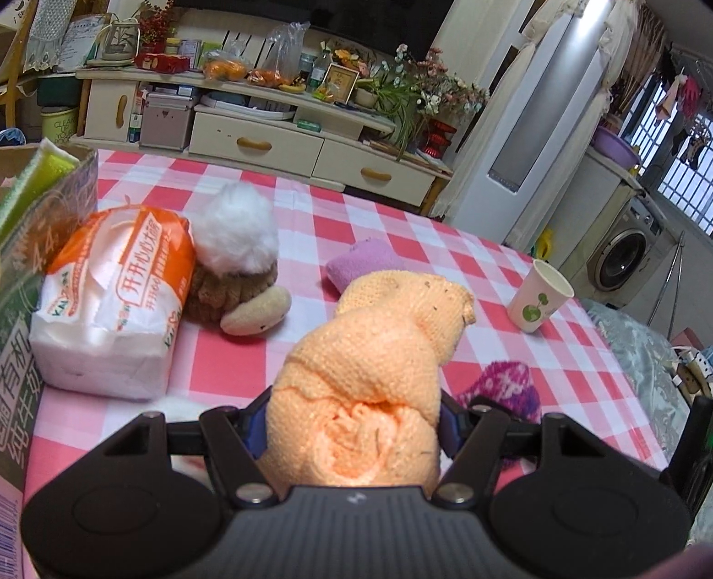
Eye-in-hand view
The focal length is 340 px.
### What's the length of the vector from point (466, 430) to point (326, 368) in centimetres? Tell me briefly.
Roughly 5 cm in a straight line.

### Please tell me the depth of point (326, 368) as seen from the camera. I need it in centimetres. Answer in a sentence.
The camera is 11 cm from point (326, 368).

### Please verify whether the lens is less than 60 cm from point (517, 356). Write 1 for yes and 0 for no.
1

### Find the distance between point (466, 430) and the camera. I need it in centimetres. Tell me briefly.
Roughly 10 cm from the viewpoint.

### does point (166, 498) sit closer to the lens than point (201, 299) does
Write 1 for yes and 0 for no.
1

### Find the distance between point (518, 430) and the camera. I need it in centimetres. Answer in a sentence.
Point (518, 430) sits about 8 cm away.

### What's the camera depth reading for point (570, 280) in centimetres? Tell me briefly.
Around 159 cm.

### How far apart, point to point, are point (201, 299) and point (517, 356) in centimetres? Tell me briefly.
roughly 33 cm

